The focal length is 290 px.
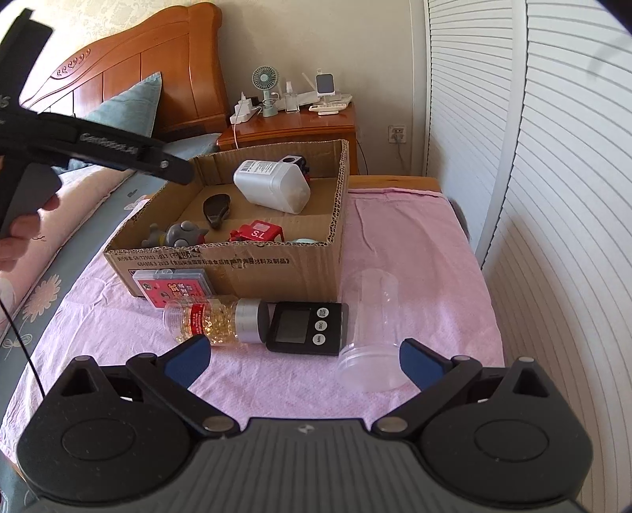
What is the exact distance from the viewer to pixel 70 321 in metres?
0.313

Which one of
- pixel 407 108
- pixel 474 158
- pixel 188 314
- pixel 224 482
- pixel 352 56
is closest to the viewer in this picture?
pixel 224 482

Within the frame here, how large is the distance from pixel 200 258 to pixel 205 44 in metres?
1.093

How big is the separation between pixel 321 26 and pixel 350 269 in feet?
3.807

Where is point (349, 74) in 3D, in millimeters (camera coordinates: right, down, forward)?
(188, -837, 1046)

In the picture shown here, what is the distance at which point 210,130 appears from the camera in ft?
3.453

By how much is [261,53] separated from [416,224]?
3.714 feet

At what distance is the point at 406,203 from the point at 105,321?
1.403 ft

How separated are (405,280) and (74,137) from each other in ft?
0.968

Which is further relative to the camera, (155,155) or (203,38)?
(203,38)

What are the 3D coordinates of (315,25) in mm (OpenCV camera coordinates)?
(43, -1007, 895)

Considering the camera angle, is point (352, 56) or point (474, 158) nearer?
point (474, 158)

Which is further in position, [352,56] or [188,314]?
[352,56]

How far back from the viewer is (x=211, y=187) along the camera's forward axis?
0.468 meters

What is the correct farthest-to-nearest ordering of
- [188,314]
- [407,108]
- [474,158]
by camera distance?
[407,108], [474,158], [188,314]

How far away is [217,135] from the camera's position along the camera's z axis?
102.0cm

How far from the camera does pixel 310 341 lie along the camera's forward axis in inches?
9.65

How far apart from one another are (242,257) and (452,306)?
0.196m

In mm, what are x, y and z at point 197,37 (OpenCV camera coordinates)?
(-428, -924, 831)

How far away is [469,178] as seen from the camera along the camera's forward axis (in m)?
0.748

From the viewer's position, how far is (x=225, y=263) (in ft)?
0.828

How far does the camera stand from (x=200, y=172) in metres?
0.455

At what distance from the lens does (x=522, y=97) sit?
33.9 cm
